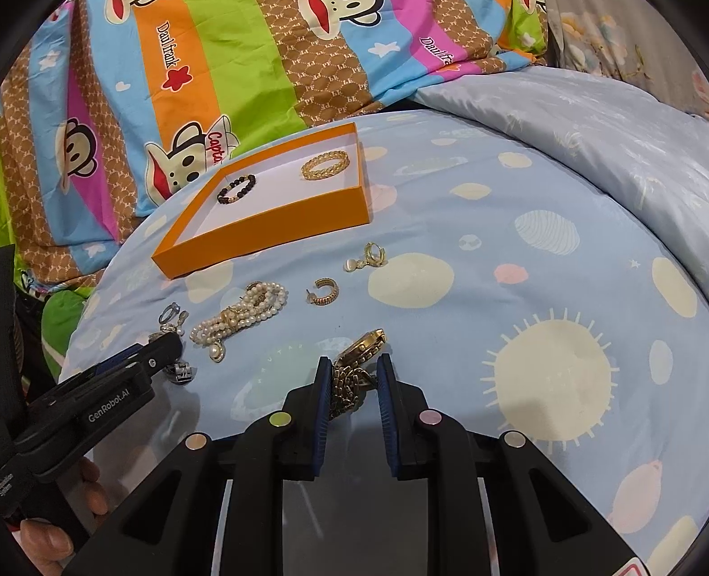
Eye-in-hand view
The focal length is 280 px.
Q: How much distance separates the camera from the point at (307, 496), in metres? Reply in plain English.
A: The camera is separated from the point at (307, 496) by 0.093 meters.
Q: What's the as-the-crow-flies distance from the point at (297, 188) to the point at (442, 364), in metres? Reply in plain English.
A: The distance separating the point at (297, 188) and the point at (442, 364) is roughly 0.242 meters.
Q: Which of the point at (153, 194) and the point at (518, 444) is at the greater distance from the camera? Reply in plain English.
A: Between the point at (153, 194) and the point at (518, 444), the object deeper in the scene is the point at (153, 194).
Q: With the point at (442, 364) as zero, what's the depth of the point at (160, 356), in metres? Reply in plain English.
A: The additional distance from the camera to the point at (160, 356), beyond the point at (442, 364), is 0.024 meters.
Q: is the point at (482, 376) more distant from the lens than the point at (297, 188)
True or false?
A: false
